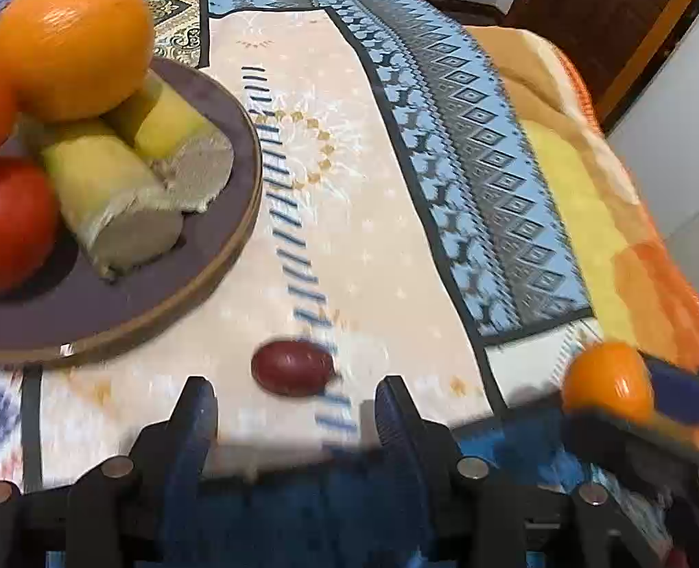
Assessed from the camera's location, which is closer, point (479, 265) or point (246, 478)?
point (246, 478)

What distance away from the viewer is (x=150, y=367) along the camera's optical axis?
0.422 ft

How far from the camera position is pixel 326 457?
0.131m

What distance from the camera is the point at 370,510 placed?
4.89 inches

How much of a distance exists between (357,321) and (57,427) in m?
0.115

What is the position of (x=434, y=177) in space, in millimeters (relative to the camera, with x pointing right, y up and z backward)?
(44, 54, -207)

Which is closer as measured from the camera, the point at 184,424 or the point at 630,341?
the point at 184,424

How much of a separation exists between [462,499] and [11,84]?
0.562 feet

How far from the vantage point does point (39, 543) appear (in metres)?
0.054

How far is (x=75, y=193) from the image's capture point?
0.384 feet

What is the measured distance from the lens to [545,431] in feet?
0.519

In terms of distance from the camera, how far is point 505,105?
23.1cm

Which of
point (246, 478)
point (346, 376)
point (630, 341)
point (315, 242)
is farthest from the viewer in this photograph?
point (630, 341)

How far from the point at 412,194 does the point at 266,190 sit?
0.070m

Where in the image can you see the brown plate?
(173, 311)

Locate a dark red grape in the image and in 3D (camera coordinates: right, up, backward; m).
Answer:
[293, 366], at (-0.018, -0.027, -0.134)

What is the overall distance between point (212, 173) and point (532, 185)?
0.169 meters

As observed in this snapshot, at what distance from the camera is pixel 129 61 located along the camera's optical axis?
121 mm

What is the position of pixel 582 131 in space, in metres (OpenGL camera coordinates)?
(0.167, 0.105, -0.251)
